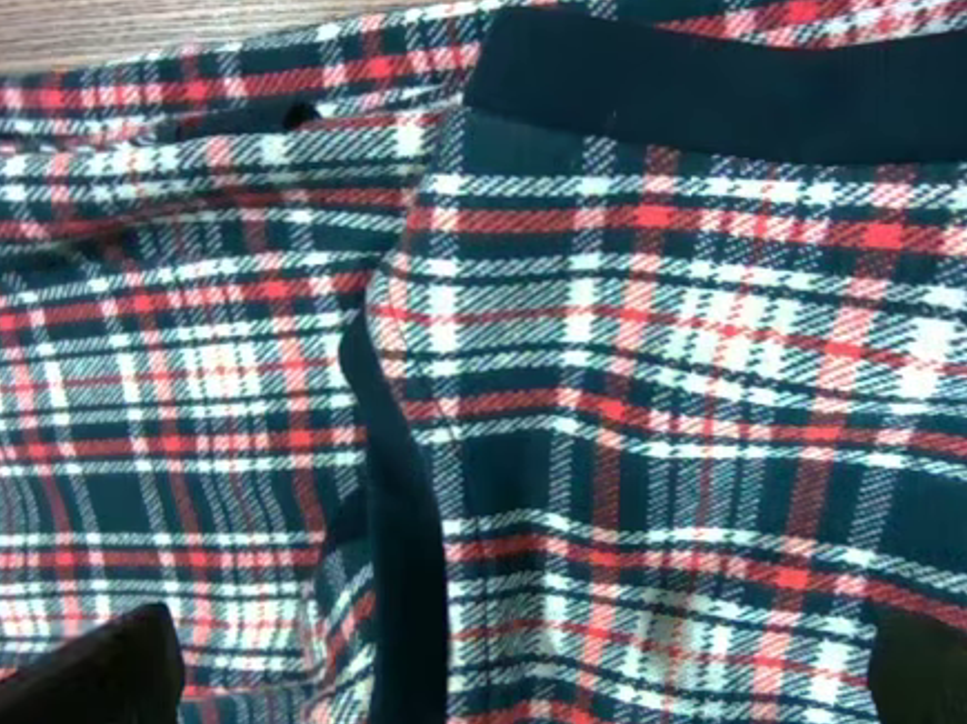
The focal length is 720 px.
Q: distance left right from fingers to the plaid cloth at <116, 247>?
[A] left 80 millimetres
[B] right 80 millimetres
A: A
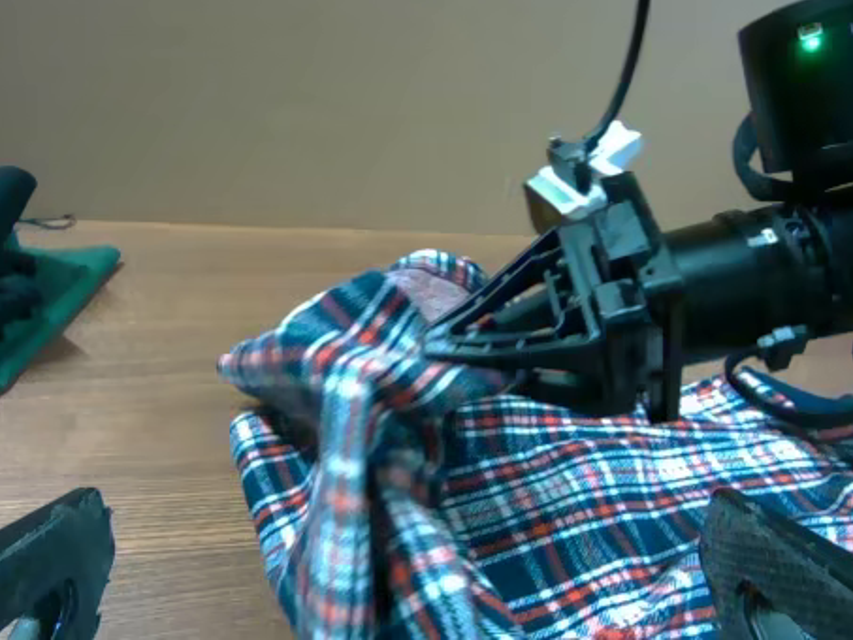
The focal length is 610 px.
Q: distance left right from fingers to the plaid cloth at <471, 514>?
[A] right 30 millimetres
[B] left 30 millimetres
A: A
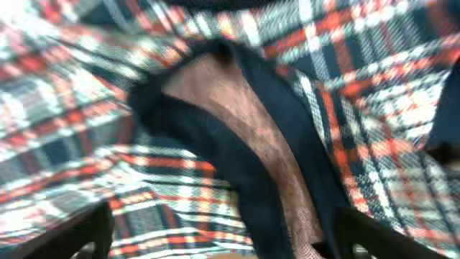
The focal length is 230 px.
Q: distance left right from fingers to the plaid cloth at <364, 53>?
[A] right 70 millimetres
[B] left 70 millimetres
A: A
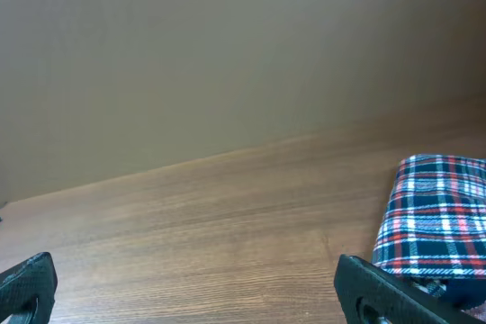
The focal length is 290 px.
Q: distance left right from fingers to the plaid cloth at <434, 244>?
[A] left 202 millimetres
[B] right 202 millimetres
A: B
